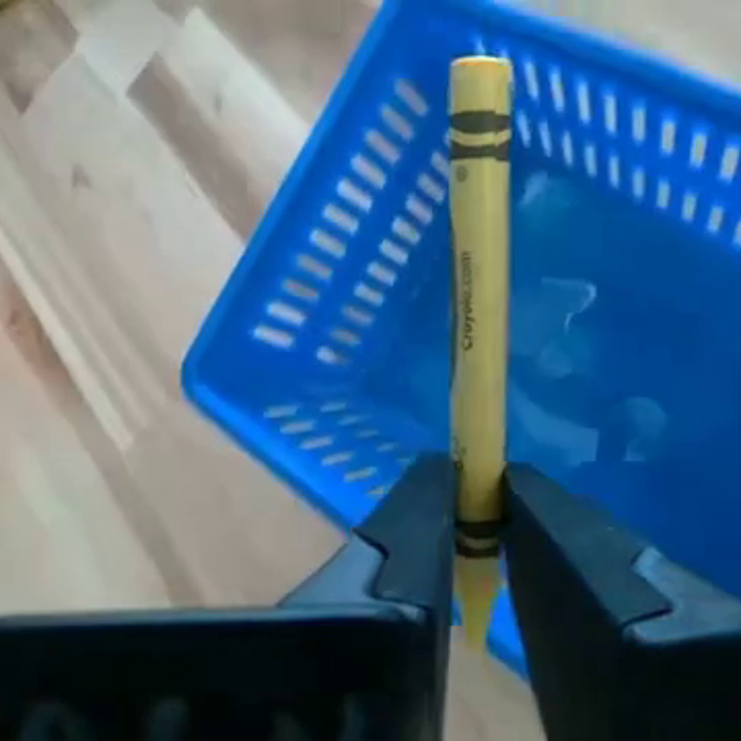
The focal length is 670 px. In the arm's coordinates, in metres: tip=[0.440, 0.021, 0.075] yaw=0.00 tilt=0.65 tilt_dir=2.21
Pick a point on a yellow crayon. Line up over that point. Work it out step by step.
Yellow crayon: pixel (476, 309)
Going straight down, the gripper lands at: (587, 479)
Gap right in the image ≈ 0.004 m
Gap up in the image ≈ 0.025 m
Image right, in the arm's axes = (cos(yaw), sin(yaw)) = (cos(0.00), sin(0.00)) = (1.000, 0.000)
Image up, in the arm's axes = (-sin(yaw), cos(yaw)) = (0.000, 1.000)
Move = gap right * image right + gap up * image up = 0.004 * (1.000, 0.000) + 0.025 * (0.000, 1.000) = (0.004, 0.025) m
New position = tip + move = (0.440, 0.021) + (0.004, 0.025) = (0.444, 0.046) m
Distance to move = sqrt(0.004^2 + 0.025^2) = 0.025 m
Lined up already (within 0.02 m)? 0.025 >= 0.02, so no
